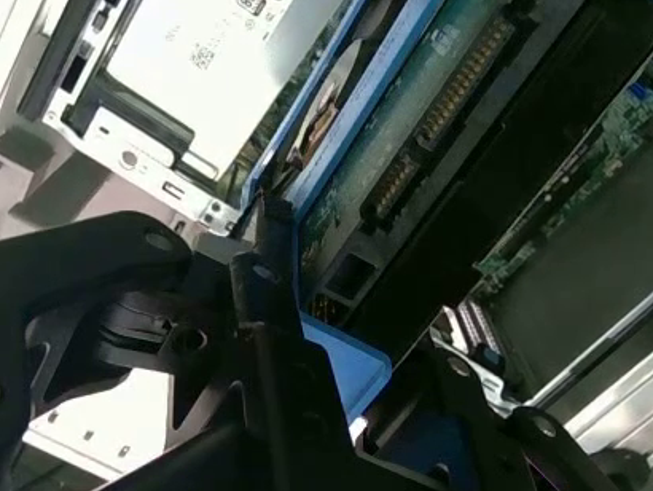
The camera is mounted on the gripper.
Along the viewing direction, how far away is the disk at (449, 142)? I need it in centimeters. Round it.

~12 cm

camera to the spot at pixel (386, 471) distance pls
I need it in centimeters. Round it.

~9 cm

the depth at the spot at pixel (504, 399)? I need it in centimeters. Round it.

~39 cm

